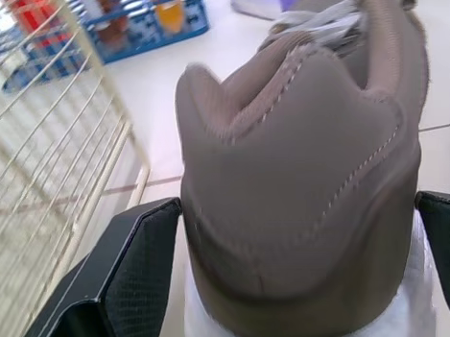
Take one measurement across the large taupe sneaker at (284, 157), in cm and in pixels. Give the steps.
Real size ~ 5.7 cm
Endpoints: (182, 157), (420, 157)
Apparent size = 420 - 182 = 238 px
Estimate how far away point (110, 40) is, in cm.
41.1
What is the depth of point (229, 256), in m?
0.080
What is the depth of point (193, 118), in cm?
9.2
